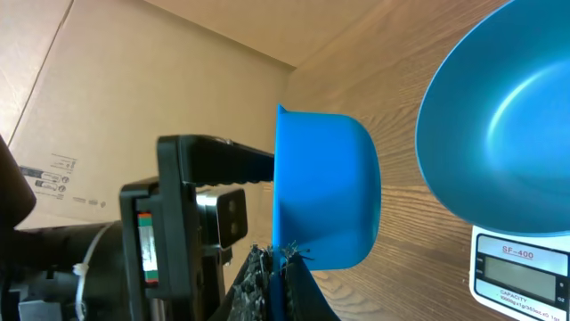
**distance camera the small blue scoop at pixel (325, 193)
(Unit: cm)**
10.7 centimetres, roughly.

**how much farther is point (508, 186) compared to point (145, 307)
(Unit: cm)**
Around 11.4 centimetres deeper.

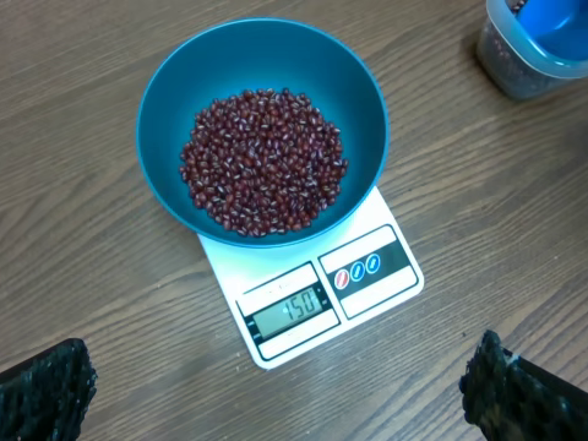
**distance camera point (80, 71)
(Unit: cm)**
39.0 centimetres, roughly.

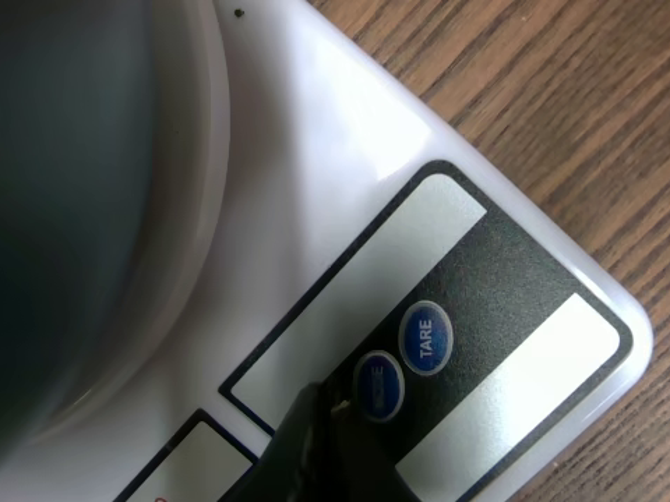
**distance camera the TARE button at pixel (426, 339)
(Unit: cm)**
9.4 centimetres, roughly.

